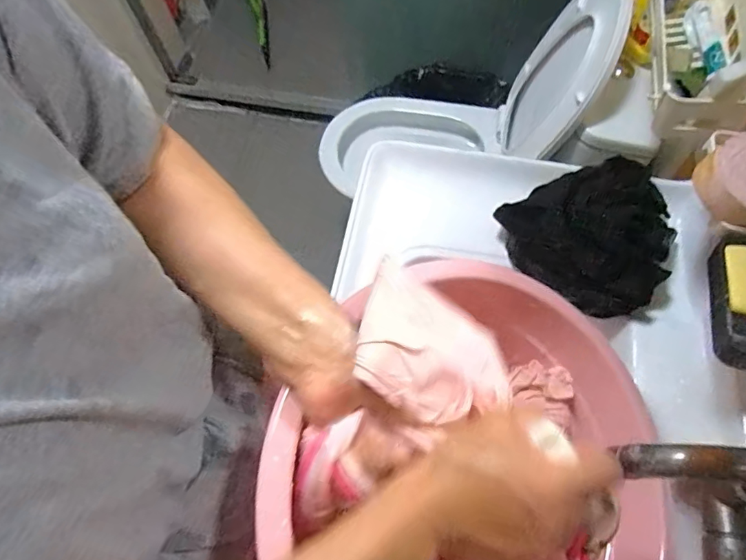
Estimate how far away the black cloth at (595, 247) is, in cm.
62.8
